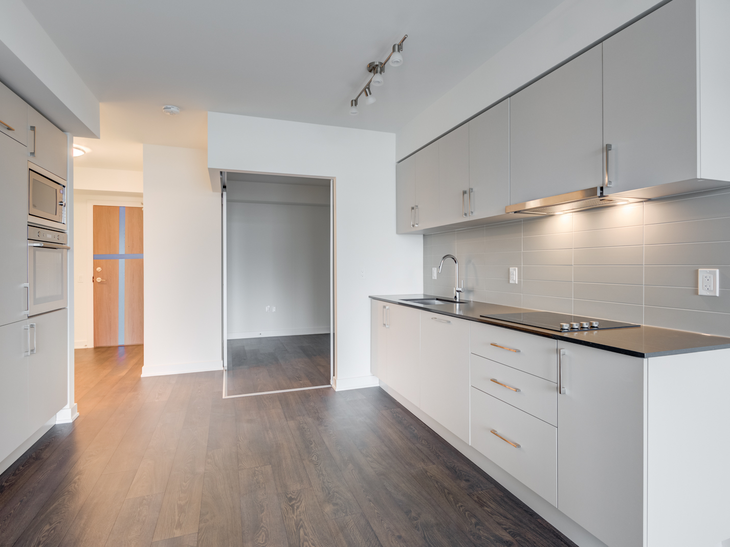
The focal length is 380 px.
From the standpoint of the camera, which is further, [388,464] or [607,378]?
[388,464]

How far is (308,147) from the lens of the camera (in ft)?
11.9

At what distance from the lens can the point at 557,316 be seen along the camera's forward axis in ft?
7.29

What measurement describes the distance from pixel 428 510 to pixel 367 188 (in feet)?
9.35

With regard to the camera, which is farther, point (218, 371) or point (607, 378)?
point (218, 371)

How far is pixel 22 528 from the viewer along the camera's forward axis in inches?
67.1

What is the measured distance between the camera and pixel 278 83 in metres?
2.85

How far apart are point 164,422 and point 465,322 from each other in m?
2.42

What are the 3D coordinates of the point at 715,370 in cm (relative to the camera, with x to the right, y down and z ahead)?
(131, 36, 149)

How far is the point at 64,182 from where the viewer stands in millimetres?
2878

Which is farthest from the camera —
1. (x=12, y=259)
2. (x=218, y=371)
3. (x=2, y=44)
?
(x=218, y=371)

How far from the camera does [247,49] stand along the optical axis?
2.41 meters

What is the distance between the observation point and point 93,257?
5.66m

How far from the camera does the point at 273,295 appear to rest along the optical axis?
6.61 metres

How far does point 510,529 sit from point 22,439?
2.82 metres

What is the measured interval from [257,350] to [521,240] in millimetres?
4065

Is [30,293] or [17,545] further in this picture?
[30,293]

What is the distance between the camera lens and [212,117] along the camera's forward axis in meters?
3.31

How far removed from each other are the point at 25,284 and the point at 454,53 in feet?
10.1

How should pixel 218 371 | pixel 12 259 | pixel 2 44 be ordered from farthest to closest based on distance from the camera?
1. pixel 218 371
2. pixel 12 259
3. pixel 2 44

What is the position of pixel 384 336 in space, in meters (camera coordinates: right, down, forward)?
(0.17, 0.58, 3.55)

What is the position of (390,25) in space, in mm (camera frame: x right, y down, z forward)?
(143, -1418, 2197)

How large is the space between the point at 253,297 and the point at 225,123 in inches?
144
